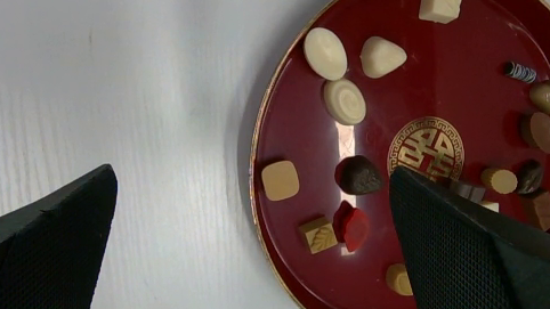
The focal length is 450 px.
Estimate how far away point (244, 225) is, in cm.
33.1
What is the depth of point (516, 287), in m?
0.078
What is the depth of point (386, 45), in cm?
32.4
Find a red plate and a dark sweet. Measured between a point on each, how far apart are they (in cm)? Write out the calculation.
Red plate: pixel (450, 98), depth: about 35.8 cm
Dark sweet: pixel (361, 178), depth: about 32.9 cm
Difference in the image plane: about 9.9 cm
Depth difference = 35.8 - 32.9 = 2.9 cm
Distance = sqrt(difference in the image plane^2 + depth difference^2) = sqrt(9.9^2 + 2.9^2) = 10.3 cm
